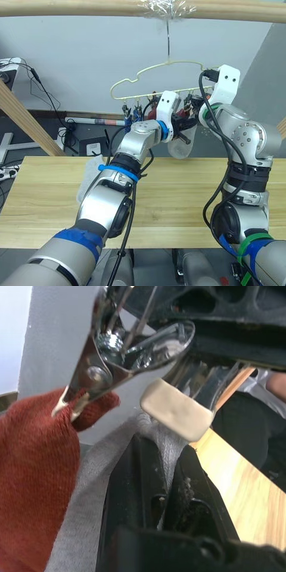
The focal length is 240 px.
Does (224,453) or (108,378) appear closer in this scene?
(108,378)

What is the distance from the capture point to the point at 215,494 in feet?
0.22

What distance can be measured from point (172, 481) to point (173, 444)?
1.1cm

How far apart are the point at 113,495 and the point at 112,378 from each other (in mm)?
32

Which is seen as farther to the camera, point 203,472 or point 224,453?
point 224,453

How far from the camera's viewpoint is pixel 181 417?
2.65 inches

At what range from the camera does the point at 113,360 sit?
0.204 ft

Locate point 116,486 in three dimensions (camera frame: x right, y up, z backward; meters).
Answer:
(-0.007, -0.016, -0.064)

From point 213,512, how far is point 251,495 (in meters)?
0.38

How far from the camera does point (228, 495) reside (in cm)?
37.6

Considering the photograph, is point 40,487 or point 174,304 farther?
point 40,487

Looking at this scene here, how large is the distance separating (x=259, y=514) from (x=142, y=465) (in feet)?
1.25

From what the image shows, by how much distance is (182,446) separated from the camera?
7.3 cm

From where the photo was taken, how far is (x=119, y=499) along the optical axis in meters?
0.06

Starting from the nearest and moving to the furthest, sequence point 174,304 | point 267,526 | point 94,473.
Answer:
point 174,304 → point 94,473 → point 267,526

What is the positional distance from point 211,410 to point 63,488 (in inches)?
2.65

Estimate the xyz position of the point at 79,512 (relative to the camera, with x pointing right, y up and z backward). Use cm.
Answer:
(-2.4, -3.2, -8.8)

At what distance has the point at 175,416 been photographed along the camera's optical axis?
67 millimetres

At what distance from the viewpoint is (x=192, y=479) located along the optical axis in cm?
6.6

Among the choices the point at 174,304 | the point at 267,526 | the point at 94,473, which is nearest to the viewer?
the point at 174,304

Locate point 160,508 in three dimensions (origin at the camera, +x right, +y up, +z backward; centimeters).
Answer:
(0.4, -2.1, -6.1)

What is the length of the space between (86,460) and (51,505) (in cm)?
2.7

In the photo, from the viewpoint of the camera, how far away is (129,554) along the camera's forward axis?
0.05m
